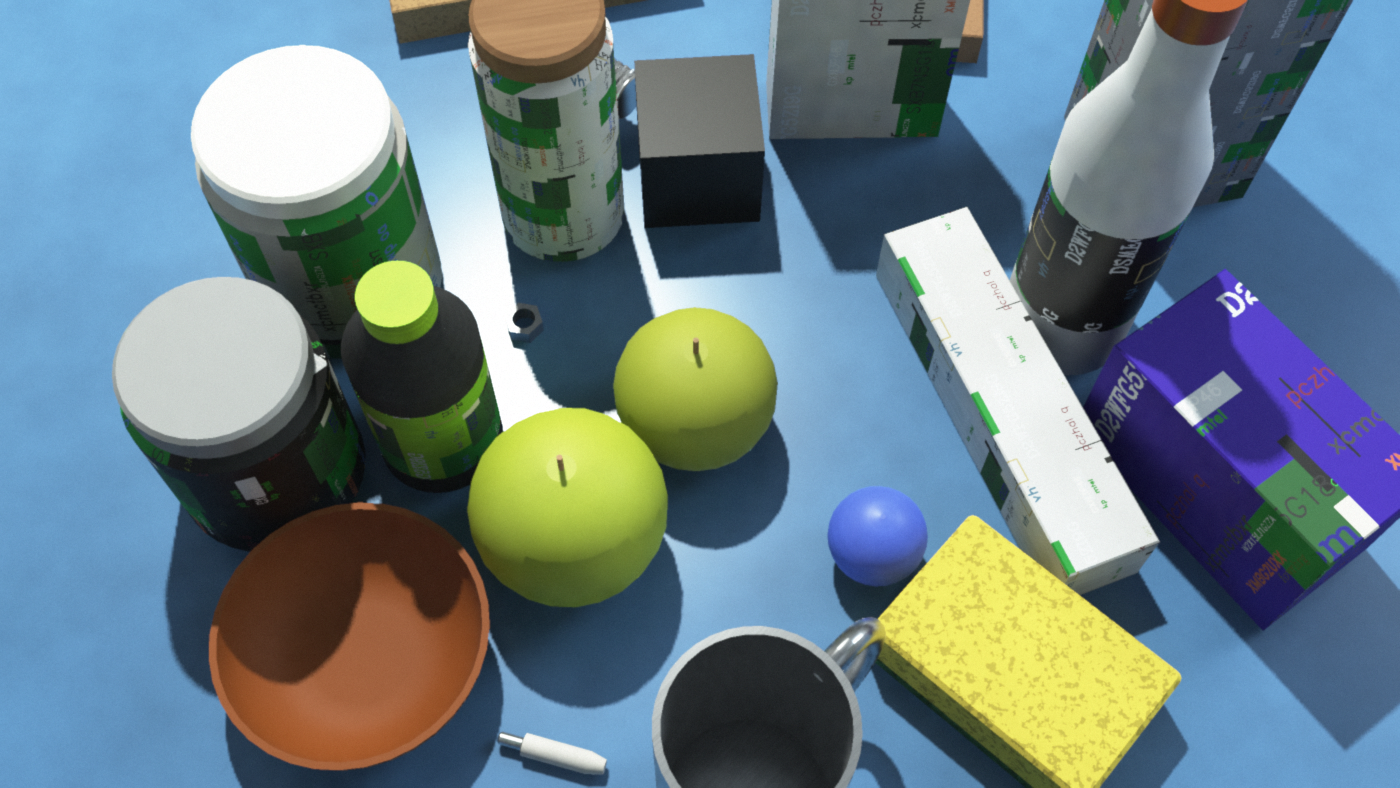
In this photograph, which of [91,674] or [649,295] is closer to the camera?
[91,674]

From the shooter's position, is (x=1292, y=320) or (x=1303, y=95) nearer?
(x=1292, y=320)

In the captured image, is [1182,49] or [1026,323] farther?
[1026,323]

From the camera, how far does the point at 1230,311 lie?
63.2 centimetres

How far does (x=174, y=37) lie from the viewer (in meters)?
0.80

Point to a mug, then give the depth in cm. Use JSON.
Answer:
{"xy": [764, 710], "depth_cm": 60.9}

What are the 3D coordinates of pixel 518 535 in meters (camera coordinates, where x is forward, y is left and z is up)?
(0.595, 0.072, -0.056)

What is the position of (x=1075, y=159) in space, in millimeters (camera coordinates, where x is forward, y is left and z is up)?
(590, -148, 92)

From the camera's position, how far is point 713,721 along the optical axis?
616mm

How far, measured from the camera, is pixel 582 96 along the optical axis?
2.054 ft

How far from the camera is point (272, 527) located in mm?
635

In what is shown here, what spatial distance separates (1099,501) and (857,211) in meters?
0.20

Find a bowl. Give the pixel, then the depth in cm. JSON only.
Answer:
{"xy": [349, 636], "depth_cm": 64.0}

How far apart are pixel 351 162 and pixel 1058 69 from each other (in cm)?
38.8

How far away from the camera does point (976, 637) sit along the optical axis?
2.007 ft

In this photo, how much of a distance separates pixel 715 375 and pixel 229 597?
0.22 metres

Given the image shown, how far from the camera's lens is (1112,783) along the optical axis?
2.023 feet

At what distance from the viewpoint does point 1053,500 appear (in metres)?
0.64

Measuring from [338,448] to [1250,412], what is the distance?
1.239 feet
